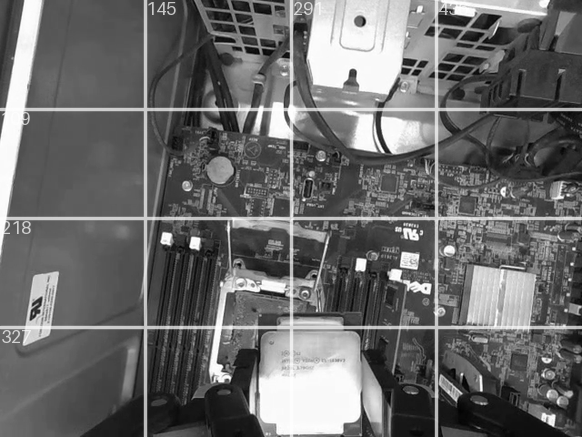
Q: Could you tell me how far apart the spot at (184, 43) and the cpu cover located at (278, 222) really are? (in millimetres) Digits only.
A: 149
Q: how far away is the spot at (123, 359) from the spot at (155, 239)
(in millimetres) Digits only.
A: 86
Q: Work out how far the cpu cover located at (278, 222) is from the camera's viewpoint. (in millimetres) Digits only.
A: 264
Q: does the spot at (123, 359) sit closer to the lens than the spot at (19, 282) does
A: Nope.
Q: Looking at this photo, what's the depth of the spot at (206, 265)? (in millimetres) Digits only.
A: 262
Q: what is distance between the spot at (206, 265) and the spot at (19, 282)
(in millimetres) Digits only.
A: 131
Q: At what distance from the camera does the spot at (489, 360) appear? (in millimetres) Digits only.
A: 256
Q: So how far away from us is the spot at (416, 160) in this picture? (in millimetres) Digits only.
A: 262
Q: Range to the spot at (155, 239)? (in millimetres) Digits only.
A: 263
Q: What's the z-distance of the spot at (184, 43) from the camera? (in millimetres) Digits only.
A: 264
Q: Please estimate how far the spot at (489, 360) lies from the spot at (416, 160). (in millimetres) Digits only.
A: 152
